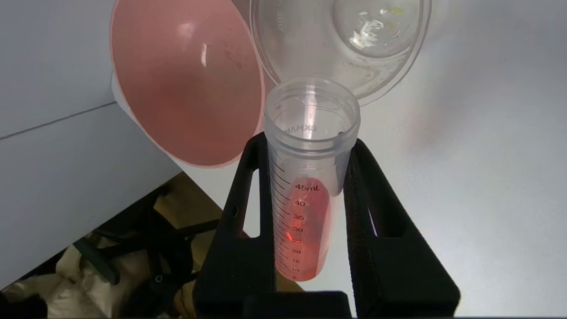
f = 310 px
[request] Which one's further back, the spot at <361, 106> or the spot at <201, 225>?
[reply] the spot at <201, 225>
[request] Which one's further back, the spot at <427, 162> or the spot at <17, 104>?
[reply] the spot at <17, 104>
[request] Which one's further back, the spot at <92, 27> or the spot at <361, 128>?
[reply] the spot at <92, 27>
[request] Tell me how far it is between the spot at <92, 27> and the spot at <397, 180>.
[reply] 331 millimetres
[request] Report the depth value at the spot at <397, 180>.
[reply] 267 millimetres
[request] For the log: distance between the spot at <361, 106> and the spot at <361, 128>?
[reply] 19 millimetres
